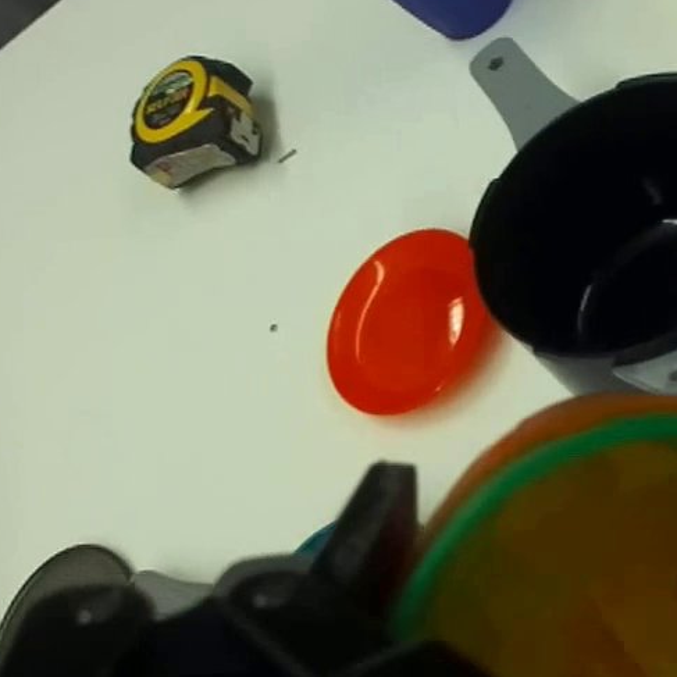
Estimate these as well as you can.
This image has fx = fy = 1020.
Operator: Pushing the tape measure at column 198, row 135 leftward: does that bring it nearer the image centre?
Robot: no
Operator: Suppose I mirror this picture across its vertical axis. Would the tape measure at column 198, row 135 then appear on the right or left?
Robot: right
